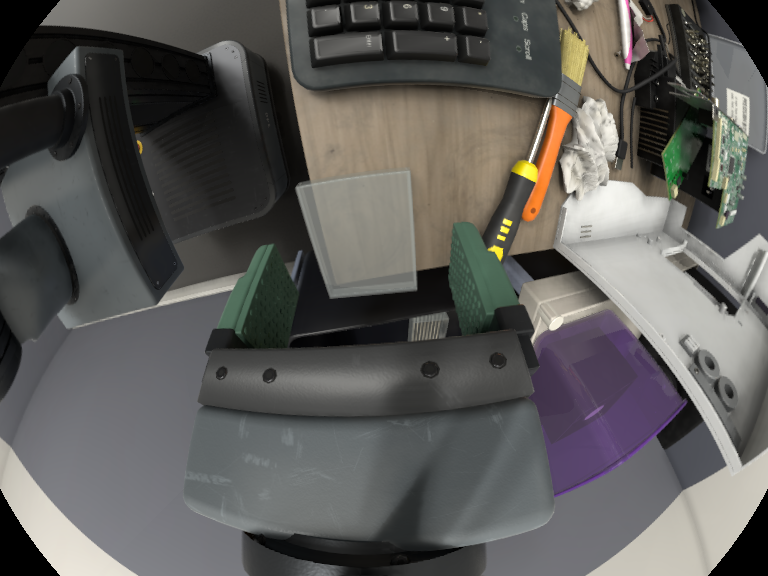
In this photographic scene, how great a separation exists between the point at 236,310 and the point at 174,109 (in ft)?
2.259

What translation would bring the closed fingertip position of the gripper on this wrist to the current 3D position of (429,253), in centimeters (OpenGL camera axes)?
(4.2, 1.2, -5.9)

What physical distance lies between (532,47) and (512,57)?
0.019 metres

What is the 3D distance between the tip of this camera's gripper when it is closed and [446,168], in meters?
0.083

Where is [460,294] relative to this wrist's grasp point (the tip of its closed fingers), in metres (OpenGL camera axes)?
(0.043, -0.016, 0.017)

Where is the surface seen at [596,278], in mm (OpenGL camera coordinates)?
(160, 7, -151)

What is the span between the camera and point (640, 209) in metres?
0.183

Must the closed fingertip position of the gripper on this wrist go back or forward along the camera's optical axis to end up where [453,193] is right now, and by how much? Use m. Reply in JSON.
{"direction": "forward", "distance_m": 0.033}

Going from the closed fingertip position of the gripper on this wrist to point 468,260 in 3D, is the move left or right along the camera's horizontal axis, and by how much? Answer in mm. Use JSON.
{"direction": "right", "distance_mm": 41}

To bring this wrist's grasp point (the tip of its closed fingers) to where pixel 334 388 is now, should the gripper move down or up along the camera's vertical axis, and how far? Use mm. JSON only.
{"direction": "down", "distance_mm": 39}

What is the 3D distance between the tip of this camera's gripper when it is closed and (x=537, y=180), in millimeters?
137

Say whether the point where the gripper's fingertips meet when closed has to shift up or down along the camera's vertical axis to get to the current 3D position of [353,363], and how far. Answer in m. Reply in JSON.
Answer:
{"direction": "down", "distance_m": 0.033}

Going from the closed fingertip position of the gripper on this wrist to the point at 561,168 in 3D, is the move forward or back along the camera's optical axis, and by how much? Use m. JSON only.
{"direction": "forward", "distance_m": 0.027}

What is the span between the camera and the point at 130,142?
0.155 meters

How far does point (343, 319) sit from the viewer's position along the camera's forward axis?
224 millimetres

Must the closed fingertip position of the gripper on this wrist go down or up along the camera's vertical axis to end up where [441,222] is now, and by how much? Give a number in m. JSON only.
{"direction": "up", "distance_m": 0.032}

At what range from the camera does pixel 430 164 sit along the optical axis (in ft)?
0.494

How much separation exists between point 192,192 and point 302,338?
1.997 ft

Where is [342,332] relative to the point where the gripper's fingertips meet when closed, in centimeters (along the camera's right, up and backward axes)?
(-6.2, -9.0, -30.9)

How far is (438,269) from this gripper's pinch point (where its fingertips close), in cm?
15.3
